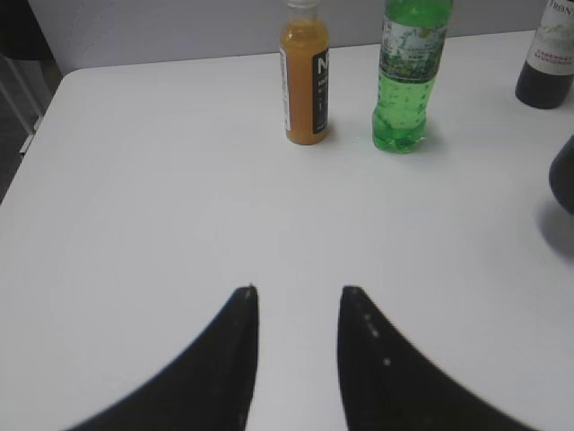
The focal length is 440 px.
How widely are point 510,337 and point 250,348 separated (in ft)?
1.000

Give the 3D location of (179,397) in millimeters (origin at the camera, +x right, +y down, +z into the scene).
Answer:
(-17, 30, 69)

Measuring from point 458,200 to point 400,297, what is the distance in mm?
133

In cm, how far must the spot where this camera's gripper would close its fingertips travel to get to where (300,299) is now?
24.8

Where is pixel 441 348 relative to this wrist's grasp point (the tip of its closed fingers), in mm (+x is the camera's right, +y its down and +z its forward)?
(112, 77, 214)

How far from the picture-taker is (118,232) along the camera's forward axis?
414mm

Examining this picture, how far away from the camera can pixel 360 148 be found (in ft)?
1.626

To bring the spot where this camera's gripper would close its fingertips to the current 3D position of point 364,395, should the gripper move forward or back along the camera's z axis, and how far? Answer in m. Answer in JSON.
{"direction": "back", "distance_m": 0.033}

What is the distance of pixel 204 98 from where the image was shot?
22.32 inches

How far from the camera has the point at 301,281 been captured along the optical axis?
1.234 ft

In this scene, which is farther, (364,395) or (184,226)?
(184,226)

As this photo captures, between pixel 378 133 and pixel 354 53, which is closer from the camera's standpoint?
pixel 378 133

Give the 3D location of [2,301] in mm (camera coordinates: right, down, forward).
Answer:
(-236, 80, 364)

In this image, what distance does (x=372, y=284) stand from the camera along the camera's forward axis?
0.373m

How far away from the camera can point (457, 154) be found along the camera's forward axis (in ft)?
1.588

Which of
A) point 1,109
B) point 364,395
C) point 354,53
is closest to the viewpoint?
point 364,395

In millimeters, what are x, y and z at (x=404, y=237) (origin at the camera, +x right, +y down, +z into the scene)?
(105, 32, 407)

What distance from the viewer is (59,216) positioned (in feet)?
1.402

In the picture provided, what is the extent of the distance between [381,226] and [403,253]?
35 mm

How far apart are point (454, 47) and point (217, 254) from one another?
48.0 cm

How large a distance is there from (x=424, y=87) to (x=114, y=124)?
0.355m

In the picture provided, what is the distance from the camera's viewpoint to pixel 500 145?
1.621ft

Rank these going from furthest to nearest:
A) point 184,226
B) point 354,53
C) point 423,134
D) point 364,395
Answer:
1. point 354,53
2. point 423,134
3. point 184,226
4. point 364,395

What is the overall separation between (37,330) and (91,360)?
0.181ft

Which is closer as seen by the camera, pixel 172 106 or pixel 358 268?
pixel 358 268

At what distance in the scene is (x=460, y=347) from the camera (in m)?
0.335

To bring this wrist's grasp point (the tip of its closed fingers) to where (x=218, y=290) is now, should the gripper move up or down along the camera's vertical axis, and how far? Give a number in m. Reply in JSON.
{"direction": "down", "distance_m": 0.041}
